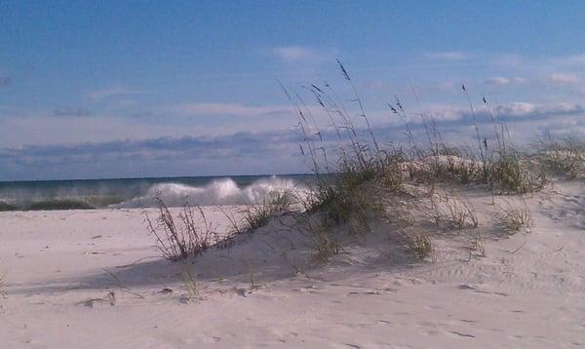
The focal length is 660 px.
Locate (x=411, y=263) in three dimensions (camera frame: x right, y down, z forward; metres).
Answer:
(1.10, 0.82, 6.07)

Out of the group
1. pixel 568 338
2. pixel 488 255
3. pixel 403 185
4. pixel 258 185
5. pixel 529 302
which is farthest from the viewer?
pixel 258 185

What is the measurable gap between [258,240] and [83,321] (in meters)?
2.39

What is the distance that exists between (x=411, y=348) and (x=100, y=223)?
12.0 metres

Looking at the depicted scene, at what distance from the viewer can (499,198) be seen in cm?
713

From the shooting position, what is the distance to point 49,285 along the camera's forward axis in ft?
22.6

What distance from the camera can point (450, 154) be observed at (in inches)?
317

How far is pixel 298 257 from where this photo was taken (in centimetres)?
654

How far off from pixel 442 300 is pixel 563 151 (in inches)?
172

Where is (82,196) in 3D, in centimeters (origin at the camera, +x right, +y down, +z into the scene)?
(-1033, 108, 3247)

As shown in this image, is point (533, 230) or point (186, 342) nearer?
point (186, 342)

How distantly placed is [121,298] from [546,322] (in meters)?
3.54

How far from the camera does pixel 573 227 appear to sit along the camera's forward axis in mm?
6664

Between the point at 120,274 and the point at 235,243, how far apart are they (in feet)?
4.21

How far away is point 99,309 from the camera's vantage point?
558 cm

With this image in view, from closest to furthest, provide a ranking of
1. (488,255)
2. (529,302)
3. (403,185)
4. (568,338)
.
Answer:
1. (568,338)
2. (529,302)
3. (488,255)
4. (403,185)

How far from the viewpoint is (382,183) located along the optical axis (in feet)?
23.4

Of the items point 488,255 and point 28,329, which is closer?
point 28,329

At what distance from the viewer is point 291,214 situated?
7492 mm

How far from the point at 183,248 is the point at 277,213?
3.99 ft

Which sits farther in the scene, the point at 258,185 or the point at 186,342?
the point at 258,185

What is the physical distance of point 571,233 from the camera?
6.52 metres

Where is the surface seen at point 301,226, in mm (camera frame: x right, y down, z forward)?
(100, 563, 7133)
